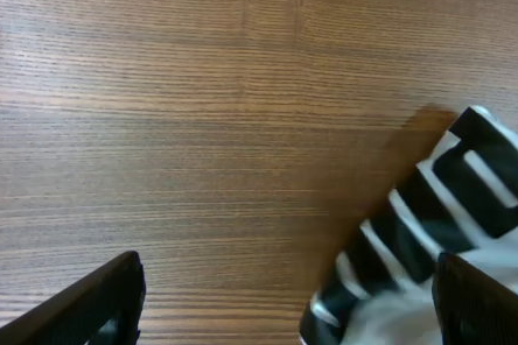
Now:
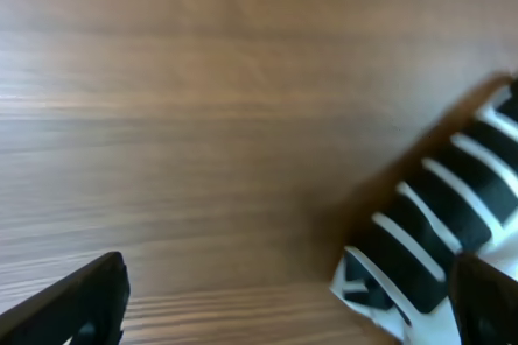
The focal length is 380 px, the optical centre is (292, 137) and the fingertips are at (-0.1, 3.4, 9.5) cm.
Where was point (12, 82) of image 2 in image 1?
[100, 82]
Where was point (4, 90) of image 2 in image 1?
[92, 89]
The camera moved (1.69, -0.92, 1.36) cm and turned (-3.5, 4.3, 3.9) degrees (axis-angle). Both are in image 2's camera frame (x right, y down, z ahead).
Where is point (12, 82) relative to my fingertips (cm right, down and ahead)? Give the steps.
In image 1: (100, 82)
Lens distortion: small
Without the rotation = (100, 82) rotated by (3.5, -4.3, -3.9) degrees = (56, 70)
Disparity in x = 56 - 12 = 44 px
Pixels from centre = 56 - 292 = -236 px
Depth = (focal length × move right - pixels from centre × move ahead) / disparity = (380 × 1.69 - (-236) × 1.36) / 44 = (642.2 - (-320.96)) / 44 = 963.16 / 44 = 21.9 cm
Right of the camera ≈ -16.4 cm
Down from the camera ≈ -3.3 cm
From the fingertips = (right, down, depth) - fingertips = (-16.4, -3.3, 21.9) - (-0.1, 3.4, 9.5) = (-16.3, -6.7, 12.4) cm
If I closed now, would that point be between the fingertips? no
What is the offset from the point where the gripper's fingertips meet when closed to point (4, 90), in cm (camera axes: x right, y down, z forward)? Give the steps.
In image 1: (92, 89)
Lens distortion: small
Without the rotation = (92, 89) rotated by (3.5, -4.3, -3.9) degrees = (48, 78)
Disparity in x = 48 - 4 = 44 px
Pixels from centre = 48 - 292 = -244 px
Depth = (focal length × move right - pixels from centre × move ahead) / disparity = (380 × 1.69 - (-244) × 1.36) / 44 = (642.2 - (-331.84)) / 44 = 974.04 / 44 = 22.1 cm
Right of the camera ≈ -17.0 cm
Down from the camera ≈ -2.8 cm
From the fingertips = (right, down, depth) - fingertips = (-17.0, -2.8, 22.1) - (-0.1, 3.4, 9.5) = (-16.9, -6.2, 12.6) cm
If I closed now, would that point be between the fingertips? no
